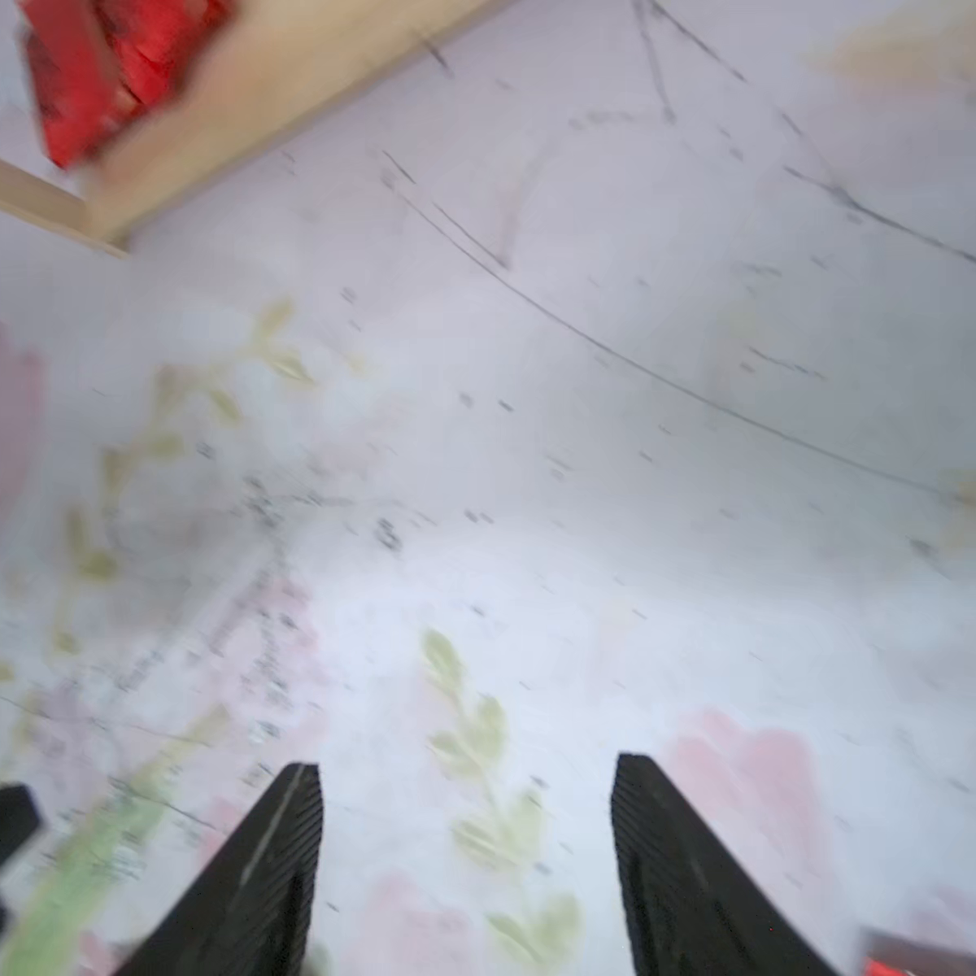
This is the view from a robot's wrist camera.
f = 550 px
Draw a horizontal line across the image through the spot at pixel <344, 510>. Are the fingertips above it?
No.
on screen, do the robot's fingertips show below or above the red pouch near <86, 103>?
Below.
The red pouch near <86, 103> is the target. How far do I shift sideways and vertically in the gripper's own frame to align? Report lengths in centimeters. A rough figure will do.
17 centimeters left, then 12 centimeters up.
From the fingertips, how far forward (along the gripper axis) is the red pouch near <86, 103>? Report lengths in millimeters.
227 millimeters.
